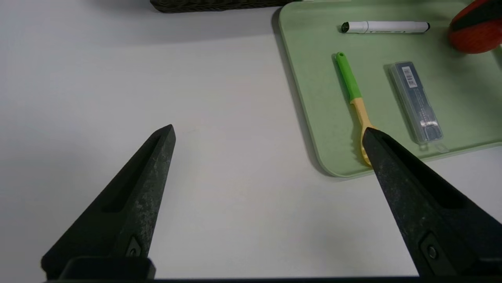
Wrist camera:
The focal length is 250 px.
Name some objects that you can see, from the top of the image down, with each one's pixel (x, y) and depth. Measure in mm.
white marker: [381, 27], 386 mm
green tray: [464, 92], 394 mm
green yellow spoon: [356, 99], 342 mm
clear plastic case: [422, 118], 349 mm

